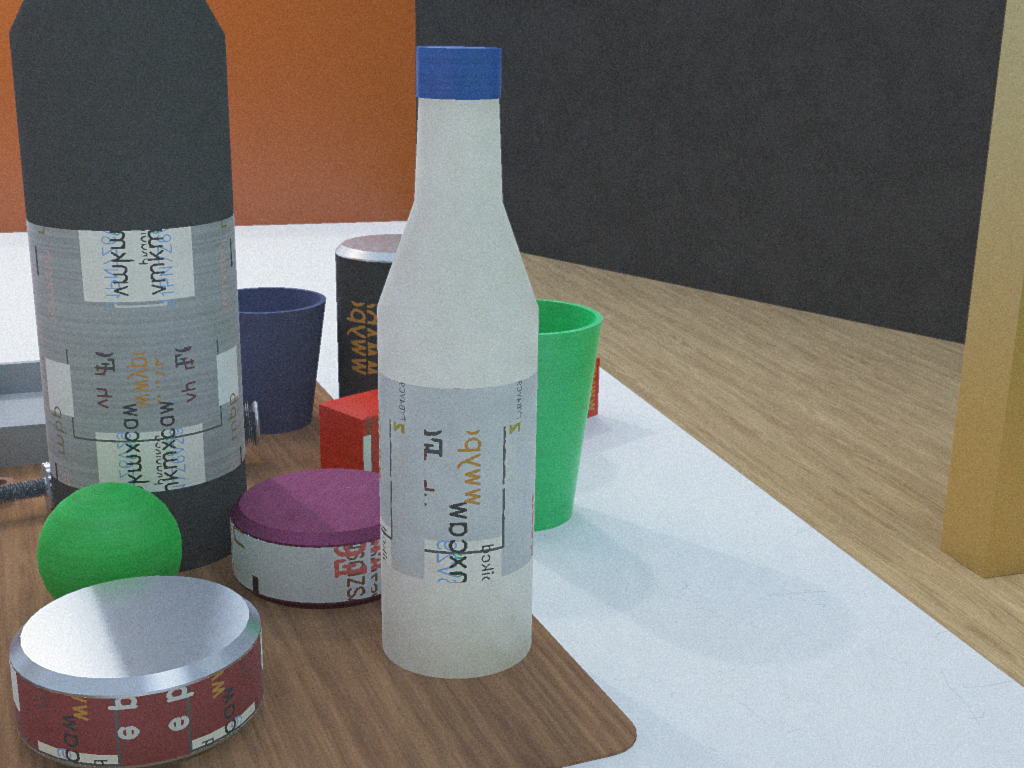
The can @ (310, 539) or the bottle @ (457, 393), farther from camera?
the can
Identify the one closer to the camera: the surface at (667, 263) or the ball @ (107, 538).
the ball @ (107, 538)
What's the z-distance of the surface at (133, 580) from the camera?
about 469 millimeters
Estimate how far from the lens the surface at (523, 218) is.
about 5340 millimeters
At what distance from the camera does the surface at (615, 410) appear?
about 804 millimeters
